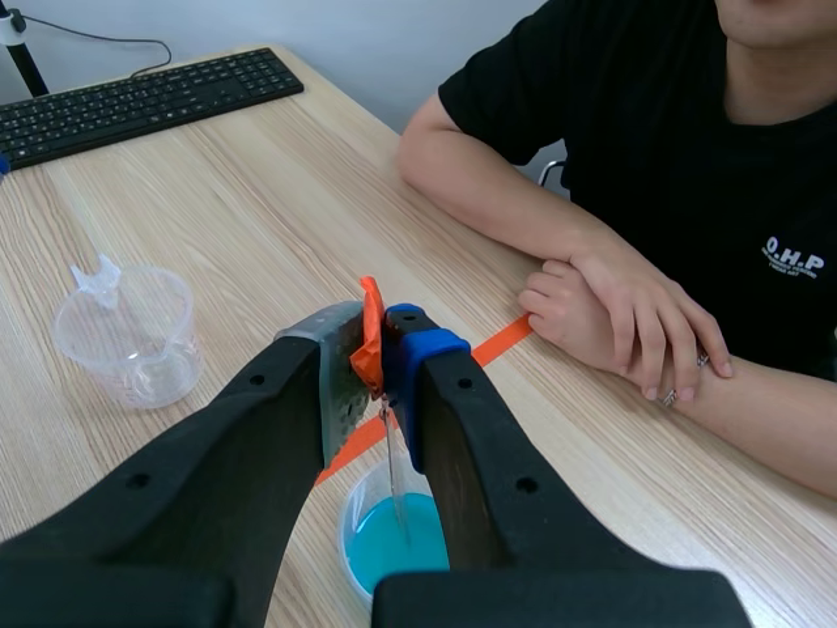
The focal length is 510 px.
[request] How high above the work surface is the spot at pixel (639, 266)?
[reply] 3.0 inches.
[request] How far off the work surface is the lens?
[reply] 15.6 inches.
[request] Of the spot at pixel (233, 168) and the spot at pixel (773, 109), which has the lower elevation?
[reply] The spot at pixel (233, 168).
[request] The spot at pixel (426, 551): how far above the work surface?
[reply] 0.6 inches.
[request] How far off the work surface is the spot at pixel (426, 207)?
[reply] 0.0 inches.
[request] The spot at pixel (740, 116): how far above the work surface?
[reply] 7.3 inches.
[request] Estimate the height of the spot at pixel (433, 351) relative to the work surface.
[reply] 12.3 inches.
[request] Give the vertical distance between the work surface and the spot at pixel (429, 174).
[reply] 1.7 inches.
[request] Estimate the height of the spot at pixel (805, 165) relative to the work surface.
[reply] 6.7 inches.
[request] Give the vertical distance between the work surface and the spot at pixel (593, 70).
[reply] 6.9 inches.
